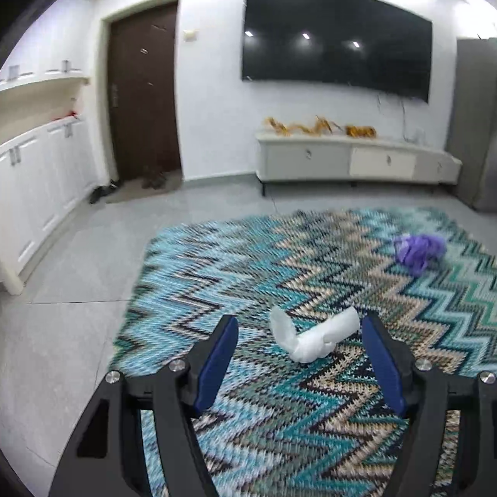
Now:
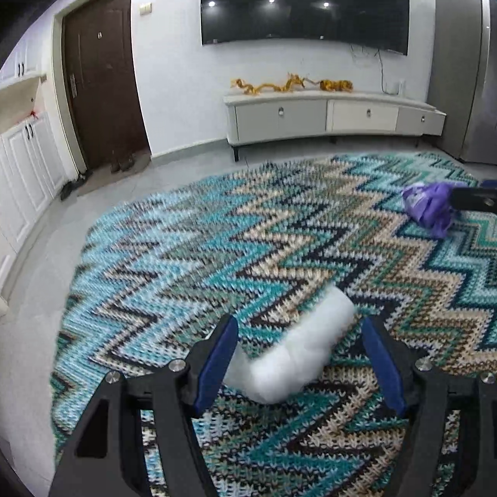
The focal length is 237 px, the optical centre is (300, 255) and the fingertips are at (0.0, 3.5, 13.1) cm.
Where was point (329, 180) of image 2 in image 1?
[343, 229]
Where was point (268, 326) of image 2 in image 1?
[295, 317]
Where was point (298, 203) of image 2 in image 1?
[319, 244]
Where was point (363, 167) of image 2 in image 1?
[369, 220]
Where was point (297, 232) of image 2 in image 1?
[317, 264]
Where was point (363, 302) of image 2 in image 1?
[359, 309]
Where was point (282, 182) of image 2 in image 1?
[308, 227]
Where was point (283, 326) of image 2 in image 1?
[304, 317]
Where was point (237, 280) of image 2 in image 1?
[276, 289]
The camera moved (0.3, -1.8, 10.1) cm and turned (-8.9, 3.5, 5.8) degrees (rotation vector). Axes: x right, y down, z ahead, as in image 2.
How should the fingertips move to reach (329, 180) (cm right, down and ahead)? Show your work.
In image 1: (343, 229)
Lens distortion: small
Corrected for the turn = (343, 229) rotated by (8.9, -3.5, -5.8) degrees = (324, 188)
Disparity in y = 188 - 180 = 8 px, too small to triangulate
Depth by eye: about 26.8 cm
Right of the camera: about 3.4 cm
Down from the camera: about -8.9 cm
From the fingertips = (right, down, depth) - fingertips = (3.4, -8.9, 26.8) - (0.0, 3.5, 13.1) = (3.4, -12.4, 13.7) cm
Between the fingers? no
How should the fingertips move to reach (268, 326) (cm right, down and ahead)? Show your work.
In image 1: (295, 317)
Lens distortion: small
Corrected for the turn = (295, 317) rotated by (8.9, -3.5, -5.8) degrees = (285, 280)
Disparity in y = 280 - 326 = -46 px
Pixels from centre = 280 - 255 = 25 px
Depth = (focal length * move down - pixels from centre * move ahead) / disparity = (237 * (-1.8) - 25 * 10.1) / (-46) = (-426.6 - 252.5) / (-46) = -679.1 / (-46) = 14.8 cm
Right of the camera: about -2.1 cm
Down from the camera: about 4.6 cm
From the fingertips = (right, down, depth) - fingertips = (-2.1, 4.6, 14.8) - (0.0, 3.5, 13.1) = (-2.1, 1.1, 1.7) cm
Between the fingers? maybe
